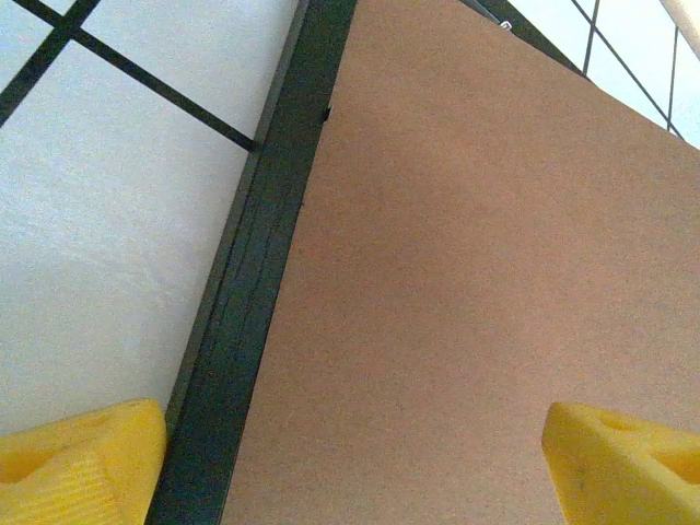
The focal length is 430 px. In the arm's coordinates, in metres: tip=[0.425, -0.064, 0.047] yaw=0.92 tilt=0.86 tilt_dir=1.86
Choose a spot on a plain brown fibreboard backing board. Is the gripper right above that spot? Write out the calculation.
Plain brown fibreboard backing board: at (494, 257)
Spot straight below the gripper: (282, 405)
Offset right in the image ≈ 0.091 m
Offset up in the image ≈ 0.053 m
Image right, in the arm's axes = (cos(yaw), sin(yaw)) = (cos(0.92), sin(0.92)) = (0.606, 0.796)
Image up, in the arm's axes = (-sin(yaw), cos(yaw)) = (-0.796, 0.606)
Move = offset right · image right + offset up · image up = 0.091 · (0.606, 0.796) + 0.053 · (-0.796, 0.606) = (0.013, 0.105) m
Target = tip + move = (0.425, -0.064) + (0.013, 0.105) = (0.438, 0.041) m
Length of the move = √(0.013² + 0.105²) = 0.106 m
Lined up (within 0.02 m)? 0.106 ≥ 0.02, so no
